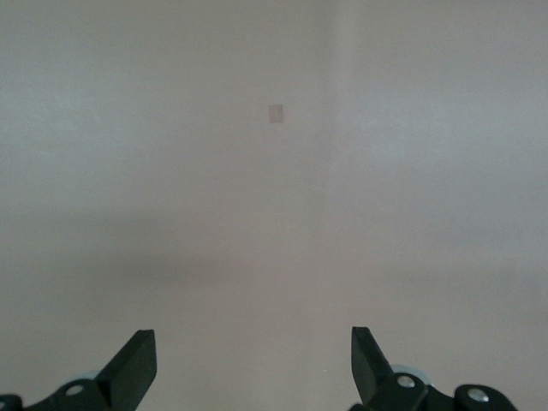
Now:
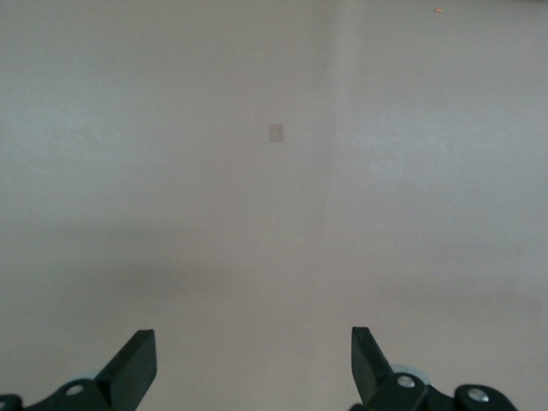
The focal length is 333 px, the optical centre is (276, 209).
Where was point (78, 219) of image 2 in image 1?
[78, 201]
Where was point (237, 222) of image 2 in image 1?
[237, 204]
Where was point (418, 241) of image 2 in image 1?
[418, 223]
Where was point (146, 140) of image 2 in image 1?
[145, 121]
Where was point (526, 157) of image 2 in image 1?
[529, 139]
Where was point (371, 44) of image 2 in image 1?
[373, 21]
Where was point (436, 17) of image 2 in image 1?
out of view
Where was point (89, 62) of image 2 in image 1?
[85, 41]
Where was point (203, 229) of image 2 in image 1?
[203, 211]
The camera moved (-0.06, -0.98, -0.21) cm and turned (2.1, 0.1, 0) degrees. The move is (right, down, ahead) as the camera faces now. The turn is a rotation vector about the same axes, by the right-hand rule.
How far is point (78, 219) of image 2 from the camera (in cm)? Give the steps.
Same point in image 1: (78, 201)
Lens distortion: small
Without the rotation = (78, 201) rotated by (-2.1, -0.1, 0) degrees = (77, 213)
Parallax in y = 213 − 219 = -6 px, too small to triangulate
Depth ≈ 55.6 cm
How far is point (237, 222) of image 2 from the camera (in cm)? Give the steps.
Same point in image 1: (237, 204)
Lens distortion: small
Without the rotation = (237, 204) rotated by (-2.1, -0.1, 0) degrees = (236, 216)
Parallax in y = 216 − 222 = -6 px, too small to triangulate
Depth ≈ 56.8 cm
